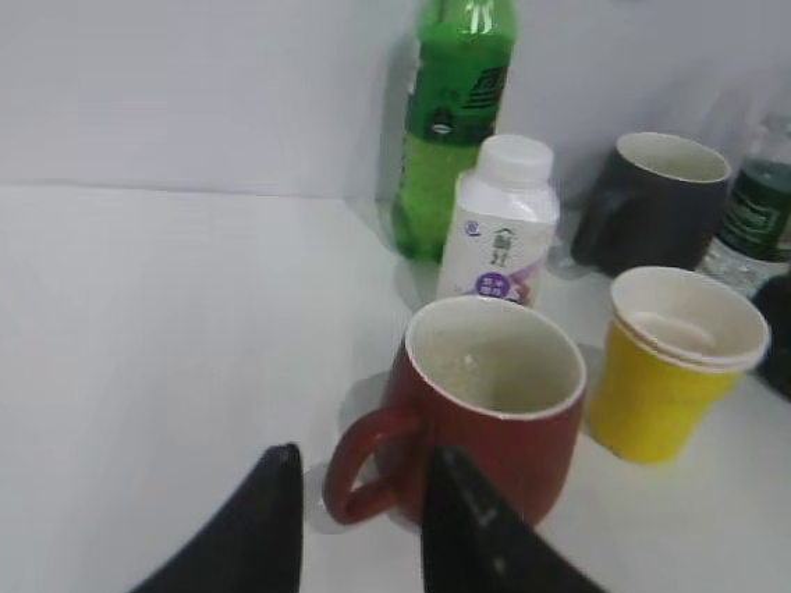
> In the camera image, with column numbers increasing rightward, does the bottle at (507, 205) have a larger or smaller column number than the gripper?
Larger
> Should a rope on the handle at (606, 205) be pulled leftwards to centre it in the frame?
Yes
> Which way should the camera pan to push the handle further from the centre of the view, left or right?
Left
